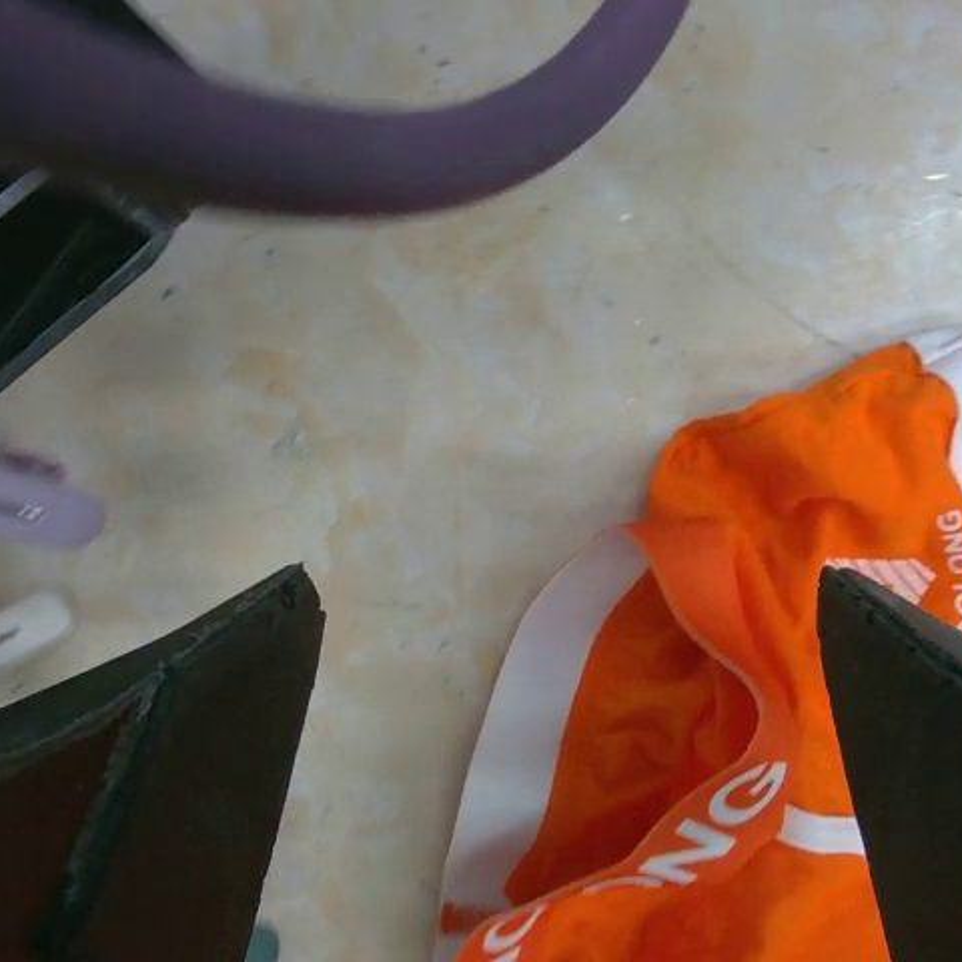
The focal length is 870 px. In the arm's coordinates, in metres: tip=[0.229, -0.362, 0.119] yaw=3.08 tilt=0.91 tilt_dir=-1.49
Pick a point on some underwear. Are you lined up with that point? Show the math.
Underwear: at (656, 832)
Spot straight below the gripper: (630, 558)
Error right in the image ≈ 0.012 m
Error up in the image ≈ -0.058 m
Image right, in the arm's axes = (cos(yaw), sin(yaw)) = (cos(3.08), sin(3.08)) = (-0.998, 0.062)
Image up, in the arm's axes = (-sin(yaw), cos(yaw)) = (-0.062, -0.998)
Move = error right × image right + error up × image up = 0.012 × (-0.998, 0.062) + (-0.058) × (-0.062, -0.998) = (-0.008, 0.059) m
New position = tip + move = (0.229, -0.362) + (-0.008, 0.059) = (0.221, -0.303) m
Length of the move = √((-0.008)² + 0.059²) = 0.060 m
Lined up (within 0.02 m)? 0.060 ≥ 0.02, so no
